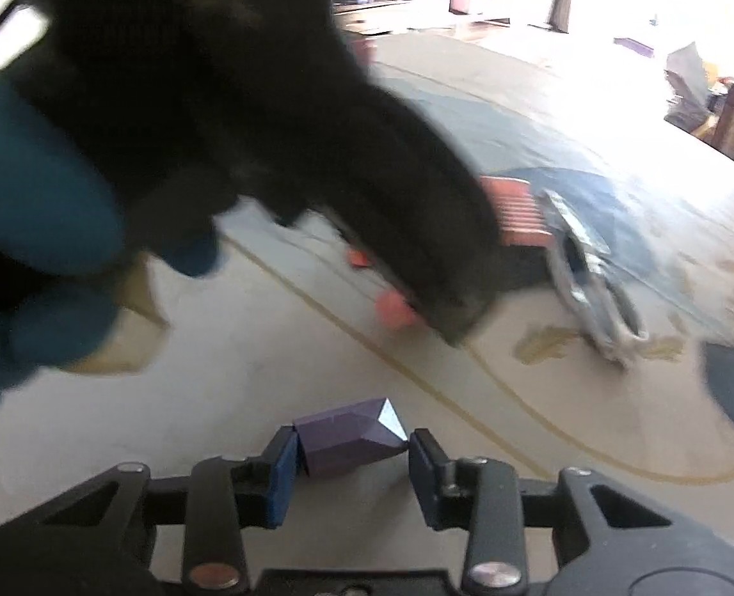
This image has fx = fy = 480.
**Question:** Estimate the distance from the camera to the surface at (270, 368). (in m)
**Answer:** About 0.202 m from the camera.

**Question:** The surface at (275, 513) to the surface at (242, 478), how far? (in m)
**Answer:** I get 0.011 m.

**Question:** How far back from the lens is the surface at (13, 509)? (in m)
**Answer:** 0.145 m or so.

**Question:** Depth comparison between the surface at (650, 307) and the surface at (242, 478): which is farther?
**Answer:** That would be the surface at (650, 307).

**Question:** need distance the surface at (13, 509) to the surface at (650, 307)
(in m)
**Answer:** 0.341 m

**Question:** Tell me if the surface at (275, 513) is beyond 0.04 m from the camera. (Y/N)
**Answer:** Y

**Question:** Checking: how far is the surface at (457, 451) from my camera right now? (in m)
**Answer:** 0.179 m or so.

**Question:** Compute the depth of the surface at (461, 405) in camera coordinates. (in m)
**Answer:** Somewhere near 0.194 m.

